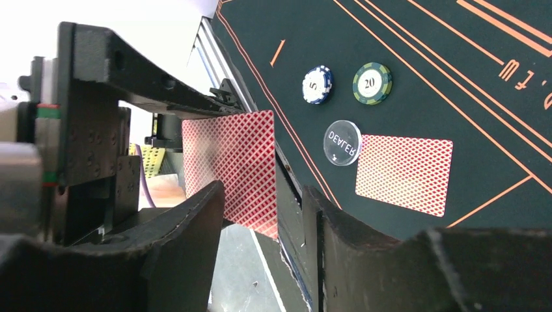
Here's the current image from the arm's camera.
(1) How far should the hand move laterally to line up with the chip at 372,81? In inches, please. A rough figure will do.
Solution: right: 4
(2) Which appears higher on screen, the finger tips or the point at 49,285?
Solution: the finger tips
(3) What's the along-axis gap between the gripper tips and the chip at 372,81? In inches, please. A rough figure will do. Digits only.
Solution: 6
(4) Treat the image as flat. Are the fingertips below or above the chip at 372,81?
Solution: below
